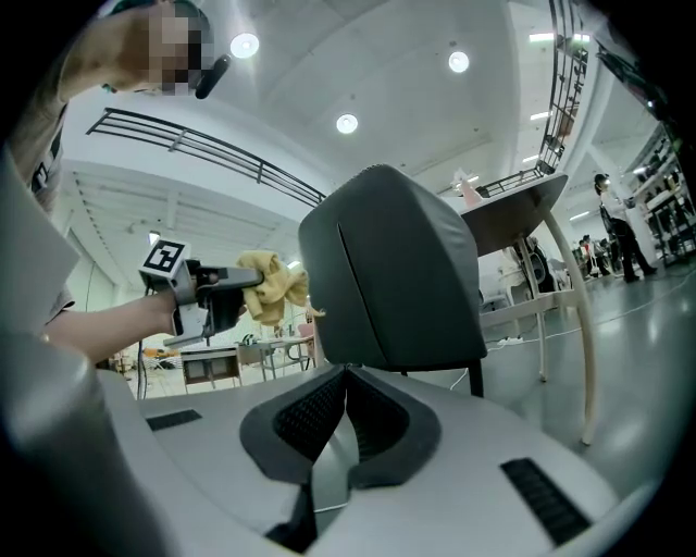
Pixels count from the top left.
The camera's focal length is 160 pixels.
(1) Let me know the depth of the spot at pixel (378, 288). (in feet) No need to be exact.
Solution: Approximately 1ft
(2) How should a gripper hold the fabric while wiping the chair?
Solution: Pinch it firmly by a bunched section so it doesn't slip, leaving a loose part free to wipe with.
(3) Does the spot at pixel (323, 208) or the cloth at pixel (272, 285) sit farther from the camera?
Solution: The spot at pixel (323, 208)
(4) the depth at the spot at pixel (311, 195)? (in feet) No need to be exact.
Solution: Approximately 11ft
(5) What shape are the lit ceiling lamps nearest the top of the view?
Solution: Round
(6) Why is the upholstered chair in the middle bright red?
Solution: It isn't red; it's dark grey.
